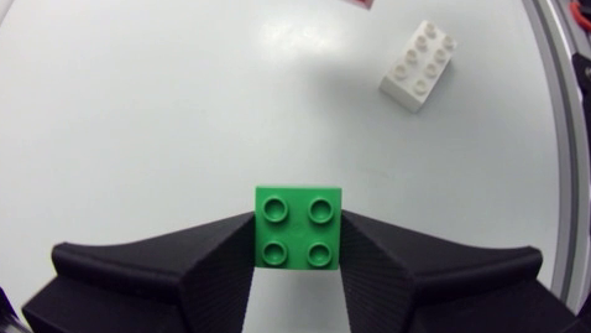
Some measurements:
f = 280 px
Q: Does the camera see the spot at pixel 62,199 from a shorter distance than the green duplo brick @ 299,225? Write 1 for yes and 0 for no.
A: 0
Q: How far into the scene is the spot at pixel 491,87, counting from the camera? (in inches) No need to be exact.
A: 7
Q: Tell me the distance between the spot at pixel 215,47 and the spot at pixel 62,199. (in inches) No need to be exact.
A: 8
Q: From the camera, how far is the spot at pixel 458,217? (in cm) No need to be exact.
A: 17
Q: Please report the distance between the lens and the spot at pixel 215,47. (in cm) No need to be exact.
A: 20
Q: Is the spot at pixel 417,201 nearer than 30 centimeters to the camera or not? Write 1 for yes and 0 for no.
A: 1
